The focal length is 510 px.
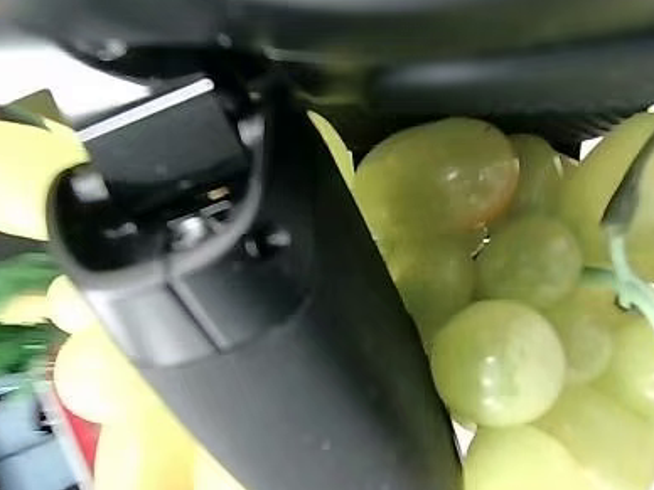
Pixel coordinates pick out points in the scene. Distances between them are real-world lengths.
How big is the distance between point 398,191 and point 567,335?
49mm

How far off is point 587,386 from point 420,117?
0.070 m

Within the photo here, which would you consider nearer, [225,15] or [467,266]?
[225,15]

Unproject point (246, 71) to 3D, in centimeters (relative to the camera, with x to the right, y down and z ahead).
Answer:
(-0.8, -1.8, 5.7)

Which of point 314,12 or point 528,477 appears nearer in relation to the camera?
point 314,12

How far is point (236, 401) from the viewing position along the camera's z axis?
0.215 feet

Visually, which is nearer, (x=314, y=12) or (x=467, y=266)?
(x=314, y=12)

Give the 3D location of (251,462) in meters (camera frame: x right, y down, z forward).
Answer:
(-0.011, 0.032, 0.072)

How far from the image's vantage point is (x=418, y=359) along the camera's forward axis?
0.085 meters

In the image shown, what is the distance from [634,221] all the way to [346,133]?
0.210 feet

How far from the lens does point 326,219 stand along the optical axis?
6.5 cm

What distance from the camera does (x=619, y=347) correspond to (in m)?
0.105

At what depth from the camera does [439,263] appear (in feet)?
0.334

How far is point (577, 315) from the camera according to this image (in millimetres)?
105

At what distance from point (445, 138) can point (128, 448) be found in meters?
0.087

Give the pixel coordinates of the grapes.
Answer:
(523,340)

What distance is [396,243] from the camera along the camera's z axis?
0.102 m

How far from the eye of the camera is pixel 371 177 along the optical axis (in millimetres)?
102
